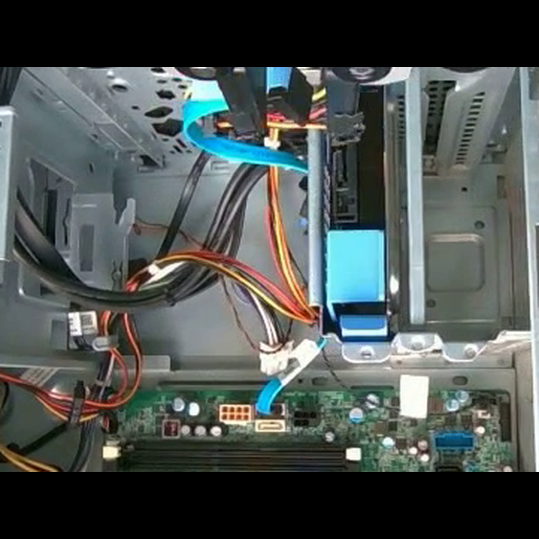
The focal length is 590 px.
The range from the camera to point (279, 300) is 308 mm.
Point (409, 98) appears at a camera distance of 223 mm.
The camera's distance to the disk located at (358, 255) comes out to 212 mm.
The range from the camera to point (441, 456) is 320 mm.
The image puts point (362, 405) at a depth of 335 mm.
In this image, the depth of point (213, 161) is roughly 397 mm.
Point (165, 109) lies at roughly 338 mm from the camera.
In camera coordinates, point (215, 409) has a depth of 353 mm.
